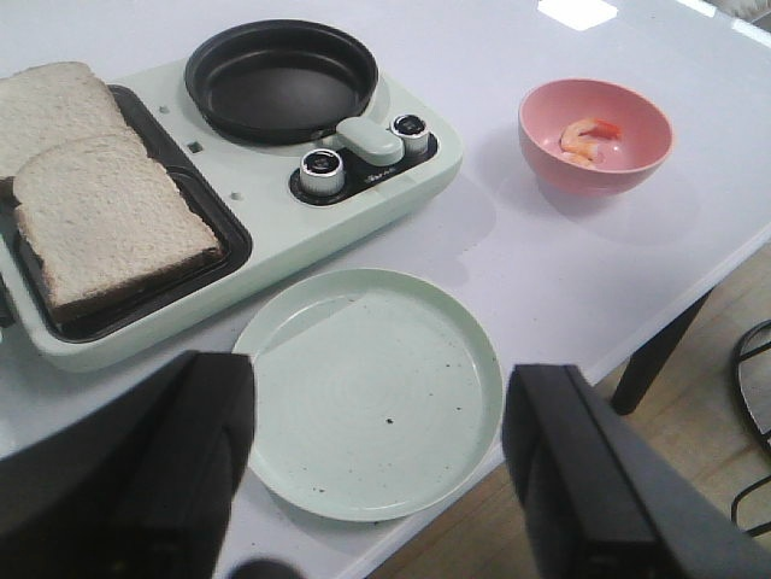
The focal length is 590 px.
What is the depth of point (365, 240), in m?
0.498
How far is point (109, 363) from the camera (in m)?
0.380
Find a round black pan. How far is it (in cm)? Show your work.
Location: (269, 81)
Endpoints: (186, 82), (376, 82)
Apparent size = 376 − 186 = 190 px
Real size ≈ 16.1 cm
Depth = focal length × real size ÷ apparent size = 590 × 16.1 ÷ 190 = 50.0 cm
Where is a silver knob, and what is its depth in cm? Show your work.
Location: (322, 175)
Endpoints: (322, 148), (322, 196)
Apparent size = 196 − 148 = 48 px
Real size ≈ 3.8 cm
Depth = focal length × real size ÷ apparent size = 590 × 3.8 ÷ 48 = 46.7 cm
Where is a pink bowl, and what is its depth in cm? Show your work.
Location: (558, 103)
Endpoints: (519, 136), (672, 136)
Apparent size = 672 − 519 = 153 px
Real size ≈ 13.3 cm
Depth = focal length × real size ÷ apparent size = 590 × 13.3 ÷ 153 = 51.3 cm
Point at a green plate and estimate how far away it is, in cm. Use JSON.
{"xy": [378, 373], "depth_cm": 41.4}
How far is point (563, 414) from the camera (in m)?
0.094
